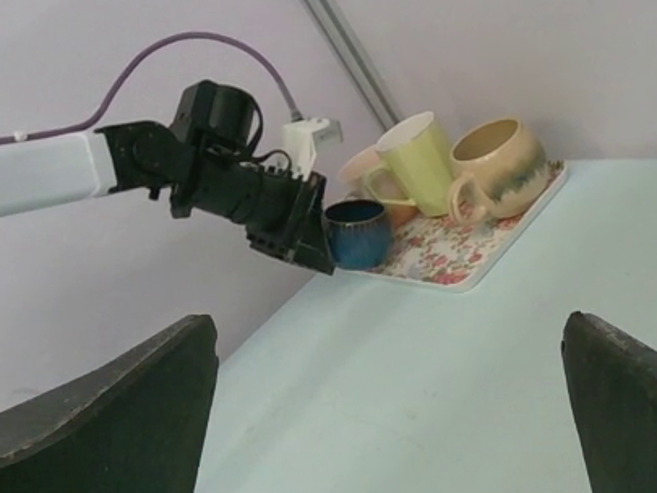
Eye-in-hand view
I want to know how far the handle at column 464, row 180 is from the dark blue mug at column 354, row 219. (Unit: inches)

6.2

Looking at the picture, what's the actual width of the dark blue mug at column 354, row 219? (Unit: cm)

7.3

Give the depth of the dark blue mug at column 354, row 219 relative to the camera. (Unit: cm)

84.2

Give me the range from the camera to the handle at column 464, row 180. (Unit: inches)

29.7

